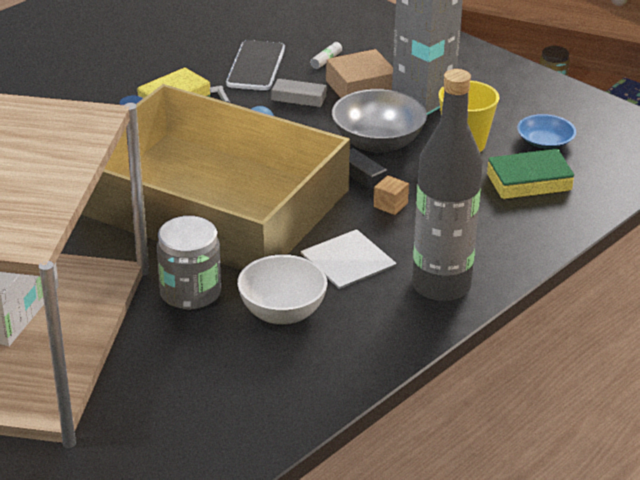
Q1. How far into the scene is the battery at (326, 55), counting from the camera, in centimeters? Roughly is fine. Spell it out.
A1. two hundred twenty-five centimetres

Q2. From the camera, how far is the bowl at (282, 288), in centimeters? Roughly is fine. Spell it out.
A2. one hundred seventy-eight centimetres

Q3. Range to the block at (365, 169), in centimeters? Roughly is fine. Spell it out.
A3. one hundred ninety-seven centimetres

Q4. Going by depth from the camera, is point (466, 22) the nearer one relative to point (407, 105)? (Y/N)
A4. N

Q5. Estimate the camera's range to the box at (359, 73). Use centimeters. Roughly is fine. Spell it out.
A5. two hundred sixteen centimetres

Q6. How far off is point (355, 119) from whoever took this picture, in centimeters? Roughly is fine. Spell it out.
A6. two hundred ten centimetres

